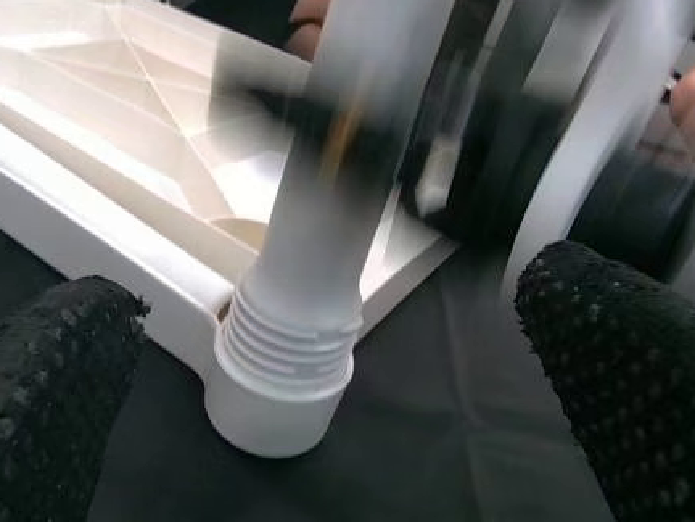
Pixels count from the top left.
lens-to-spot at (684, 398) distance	0.07m
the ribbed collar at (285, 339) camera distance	0.24m
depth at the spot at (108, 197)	0.33m
